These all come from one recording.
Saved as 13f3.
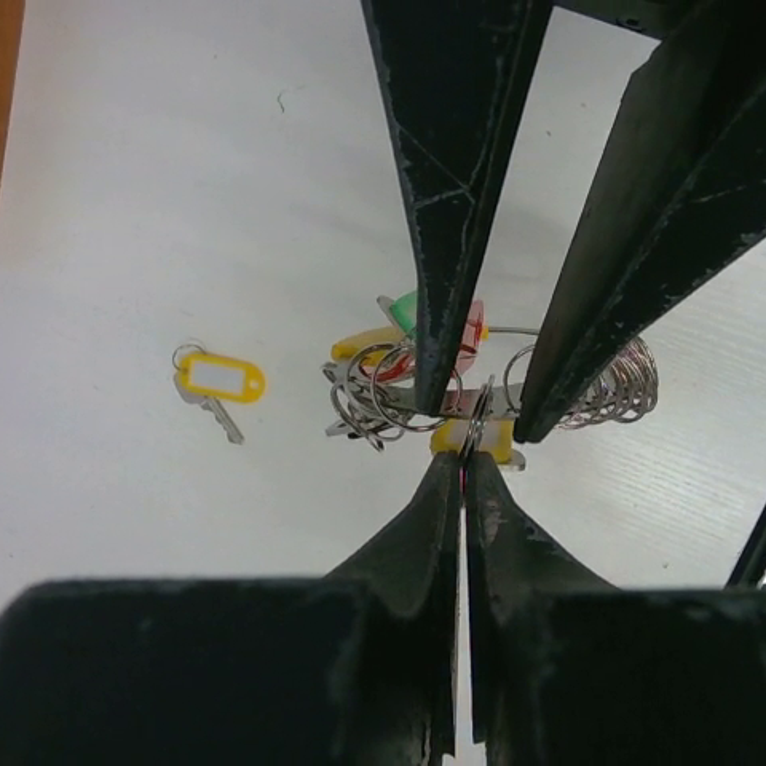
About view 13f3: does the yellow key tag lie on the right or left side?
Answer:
Left
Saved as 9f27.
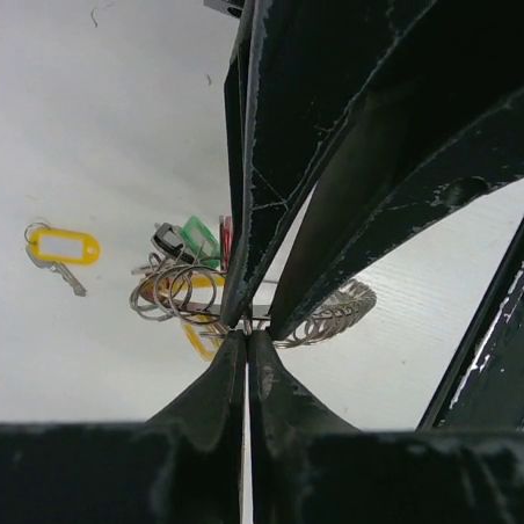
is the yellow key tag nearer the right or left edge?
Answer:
Left
